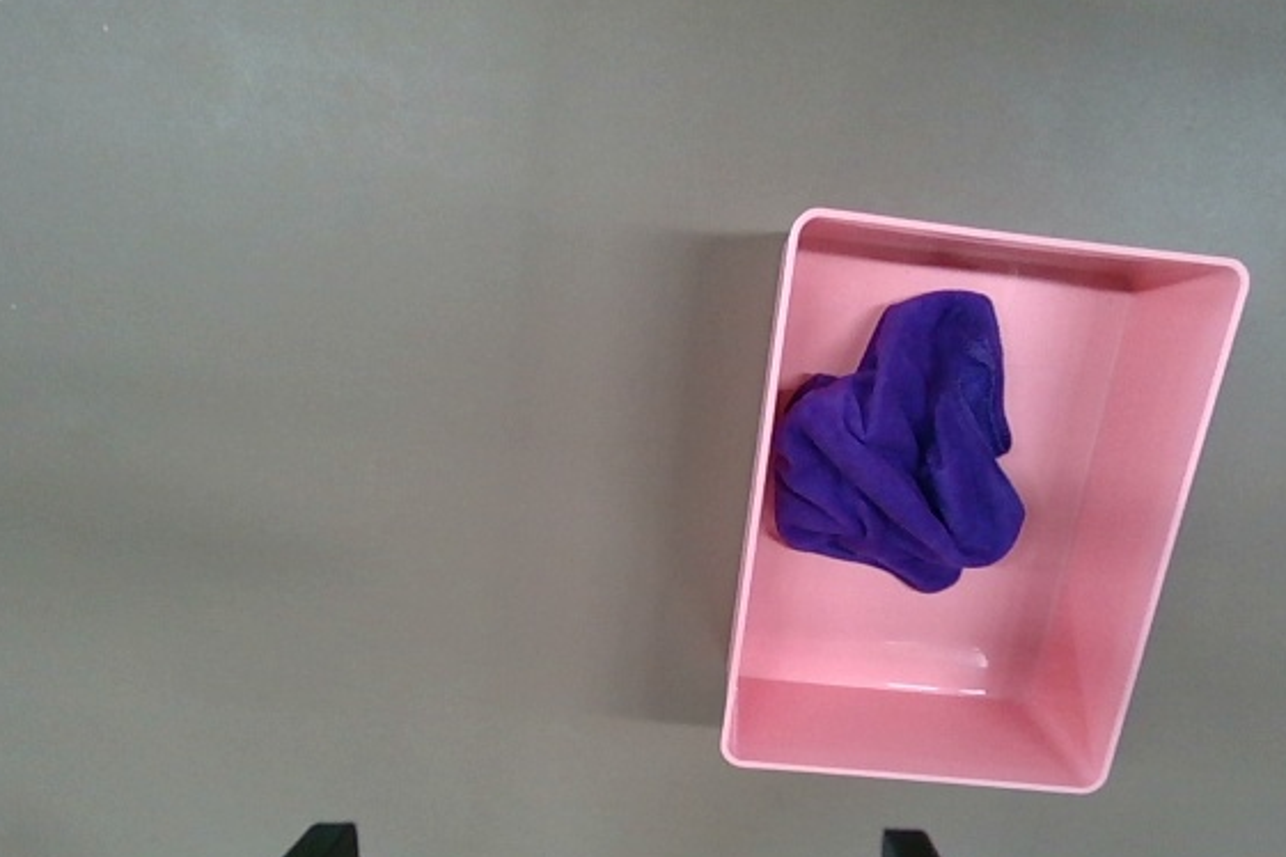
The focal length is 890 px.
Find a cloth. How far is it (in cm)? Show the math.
Pixel: (904, 445)
Edge pixels: (873, 330), (909, 584)
Size in the image = sqrt((909 - 873)**2 + (584 - 330)**2) = 257 px
Real size ~ 16.9 cm
Distance = focal length * real size / size in the image = 890 * 16.9 / 257 = 58.5 cm
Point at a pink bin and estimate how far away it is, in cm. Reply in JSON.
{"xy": [938, 743], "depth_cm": 57.6}
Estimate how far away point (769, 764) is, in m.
0.536
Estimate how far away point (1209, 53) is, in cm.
51.3
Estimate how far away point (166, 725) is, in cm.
63.2
